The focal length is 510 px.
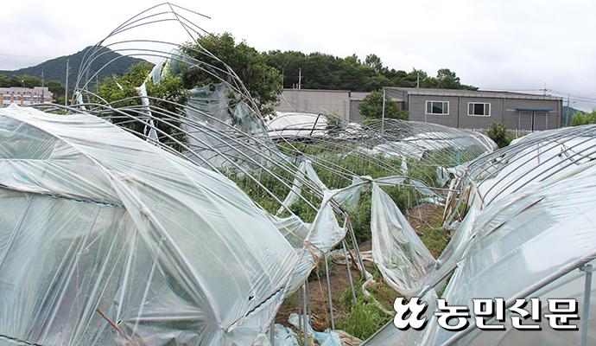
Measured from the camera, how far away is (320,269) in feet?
26.0

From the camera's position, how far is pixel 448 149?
21.1 meters

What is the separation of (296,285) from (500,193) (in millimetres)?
4213

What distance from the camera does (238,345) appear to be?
351cm

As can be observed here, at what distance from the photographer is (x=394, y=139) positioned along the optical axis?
66.3 feet

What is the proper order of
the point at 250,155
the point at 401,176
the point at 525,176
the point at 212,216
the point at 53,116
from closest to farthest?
the point at 212,216 < the point at 53,116 < the point at 525,176 < the point at 401,176 < the point at 250,155

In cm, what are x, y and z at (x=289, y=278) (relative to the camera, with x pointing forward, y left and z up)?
(454, 7, -93)

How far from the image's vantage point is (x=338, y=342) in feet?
16.8

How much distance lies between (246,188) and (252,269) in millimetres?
6159

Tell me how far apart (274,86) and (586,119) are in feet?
121

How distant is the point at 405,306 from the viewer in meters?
3.67

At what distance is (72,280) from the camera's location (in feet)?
12.4

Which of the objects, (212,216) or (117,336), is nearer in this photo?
(117,336)

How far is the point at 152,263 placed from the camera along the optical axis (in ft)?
11.9

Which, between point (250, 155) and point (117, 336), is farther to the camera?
point (250, 155)

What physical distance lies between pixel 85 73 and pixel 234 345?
9.12 metres

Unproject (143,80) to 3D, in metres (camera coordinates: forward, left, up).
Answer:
(12.93, 3.89, 2.32)

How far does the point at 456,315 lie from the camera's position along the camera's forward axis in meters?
3.29

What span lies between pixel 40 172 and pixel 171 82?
732 centimetres

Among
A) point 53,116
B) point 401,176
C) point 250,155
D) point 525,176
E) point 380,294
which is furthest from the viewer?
point 250,155

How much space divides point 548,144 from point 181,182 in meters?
8.64

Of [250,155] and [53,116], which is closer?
[53,116]

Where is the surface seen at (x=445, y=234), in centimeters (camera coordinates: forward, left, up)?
(1102, -317, -133)
